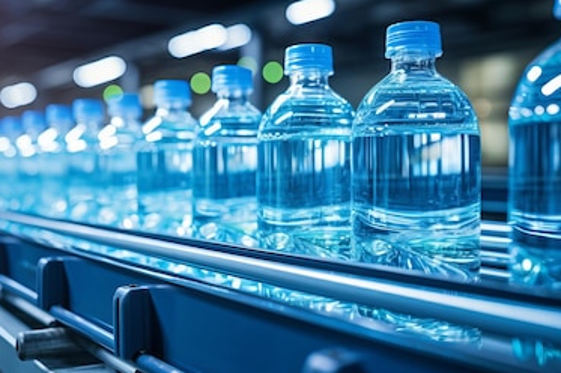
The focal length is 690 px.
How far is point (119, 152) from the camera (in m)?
1.814
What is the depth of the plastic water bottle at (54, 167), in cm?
222.7
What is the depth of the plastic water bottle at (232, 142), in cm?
127.1
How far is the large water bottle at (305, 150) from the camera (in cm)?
106.3
